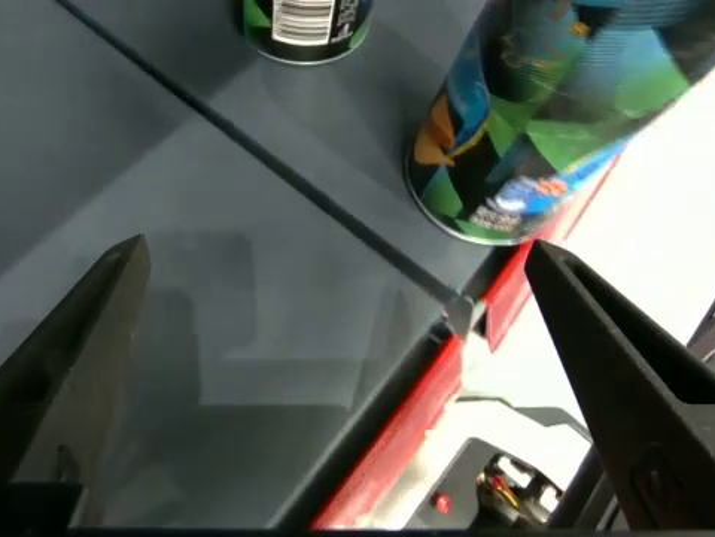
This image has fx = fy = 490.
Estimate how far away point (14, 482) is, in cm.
6.8
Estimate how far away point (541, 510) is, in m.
0.888
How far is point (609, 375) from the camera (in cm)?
9.6
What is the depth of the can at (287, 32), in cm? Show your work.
Actual size ≈ 5.6 cm
Edge pixels: (245, 32), (365, 32)
Size in the image = 365 − 245 = 120 px
Distance = focal length × actual size / size in the image = 490 × 5.6 / 120 = 22.9 cm
